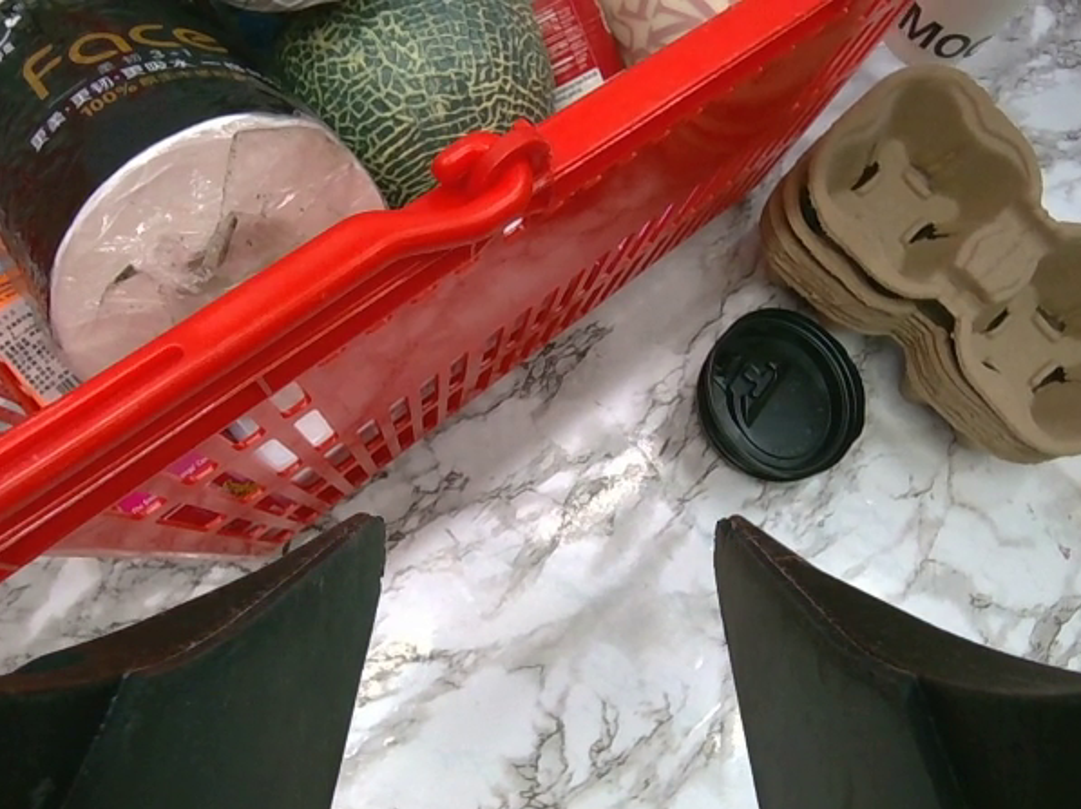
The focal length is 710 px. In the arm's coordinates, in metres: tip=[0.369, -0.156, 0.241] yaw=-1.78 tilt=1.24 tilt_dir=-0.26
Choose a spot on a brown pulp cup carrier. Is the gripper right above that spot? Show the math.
Brown pulp cup carrier: at (924, 176)
Going straight down, the gripper lands at: (498, 634)
Offset right in the picture ≈ 0.224 m
Offset up in the picture ≈ 0.244 m
Picture right, in the arm's axes = (cos(yaw), sin(yaw)) = (cos(-1.78), sin(-1.78)) = (-0.208, -0.978)
Picture up, in the arm's axes = (-sin(yaw), cos(yaw)) = (0.978, -0.208)
Move = offset right × picture right + offset up × picture up = 0.224 × (-0.208, -0.978) + 0.244 × (0.978, -0.208) = (0.192, -0.270) m
New position = tip + move = (0.369, -0.156) + (0.192, -0.270) = (0.561, -0.426) m
Length of the move = √(0.192² + (-0.270)²) = 0.331 m
Lined up (within 0.02 m)? 0.331 ≥ 0.02, so no
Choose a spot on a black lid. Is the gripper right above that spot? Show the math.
Black lid: at (779, 390)
Going straight down, the gripper lands at: (498, 634)
Offset right in the picture ≈ 0.148 m
Offset up in the picture ≈ 0.130 m
Picture right, in the arm's axes = (cos(yaw), sin(yaw)) = (cos(-1.78), sin(-1.78)) = (-0.208, -0.978)
Picture up, in the arm's axes = (-sin(yaw), cos(yaw)) = (0.978, -0.208)
Move = offset right × picture right + offset up × picture up = 0.148 × (-0.208, -0.978) + 0.130 × (0.978, -0.208) = (0.096, -0.172) m
New position = tip + move = (0.369, -0.156) + (0.096, -0.172) = (0.465, -0.328) m
Length of the move = √(0.096² + (-0.172)²) = 0.197 m
Lined up (within 0.02 m)? 0.197 ≥ 0.02, so no
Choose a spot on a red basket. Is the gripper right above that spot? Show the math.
Red basket: at (368, 315)
Going straight down, the gripper lands at: (498, 634)
Offset right in the picture ≈ -0.040 m
Offset up in the picture ≈ 0.044 m
Picture right, in the arm's axes = (cos(yaw), sin(yaw)) = (cos(-1.78), sin(-1.78)) = (-0.208, -0.978)
Picture up, in the arm's axes = (-sin(yaw), cos(yaw)) = (0.978, -0.208)
Move = offset right × picture right + offset up × picture up = -0.040 × (-0.208, -0.978) + 0.044 × (0.978, -0.208) = (0.051, 0.030) m
New position = tip + move = (0.369, -0.156) + (0.051, 0.030) = (0.420, -0.126) m
Length of the move = √(0.051² + 0.030²) = 0.059 m
Lined up (within 0.02 m)? 0.059 ≥ 0.02, so no
